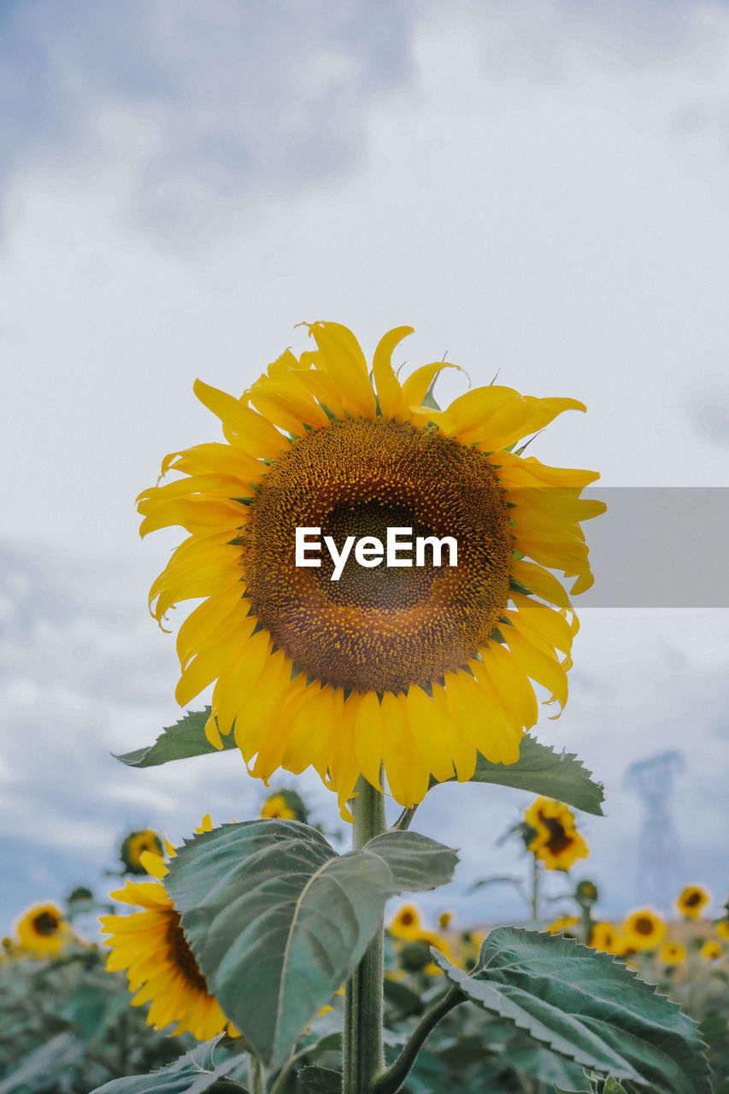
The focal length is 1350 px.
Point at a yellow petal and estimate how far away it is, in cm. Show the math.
Location: (242, 422)
Endpoints: (194, 384), (278, 452)
Apparent span = √((278 − 194)² + (452 − 384)²) = 108 px
Real span ≈ 5.9 cm
Distance from the camera = focal length × real span / apparent span = 1350 × 5.9 / 108 = 73.8 cm
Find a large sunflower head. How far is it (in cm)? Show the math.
Location: (373, 569)
Endpoints: (291, 352), (444, 779)
Apparent span = √((444 − 291)² + (779 − 352)²) = 454 px
Real span ≈ 25.2 cm
Distance from the camera = focal length × real span / apparent span = 1350 × 25.2 / 454 = 74.9 cm
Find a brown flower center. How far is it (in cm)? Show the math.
Location: (381, 595)
Endpoints: (373, 422), (385, 690)
Apparent span = √((385 − 373)² + (690 − 422)²) = 268 px
Real span ≈ 15.0 cm
Distance from the camera = focal length × real span / apparent span = 1350 × 15.0 / 268 = 75.6 cm
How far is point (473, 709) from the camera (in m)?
0.740
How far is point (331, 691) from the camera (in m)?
0.759
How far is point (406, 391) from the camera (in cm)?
72.3
